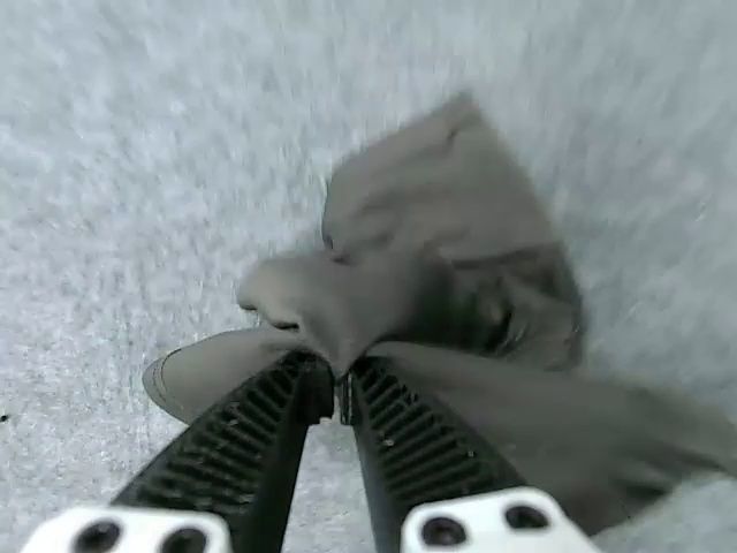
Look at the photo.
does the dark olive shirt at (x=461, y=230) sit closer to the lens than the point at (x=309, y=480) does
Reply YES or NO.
YES
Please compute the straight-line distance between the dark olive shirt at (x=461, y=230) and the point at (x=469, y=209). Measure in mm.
12 mm
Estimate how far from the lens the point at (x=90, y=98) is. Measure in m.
0.306 m
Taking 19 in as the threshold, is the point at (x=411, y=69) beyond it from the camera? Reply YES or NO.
NO
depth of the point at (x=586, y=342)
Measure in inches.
11.4 in
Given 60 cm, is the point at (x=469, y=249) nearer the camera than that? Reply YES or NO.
YES
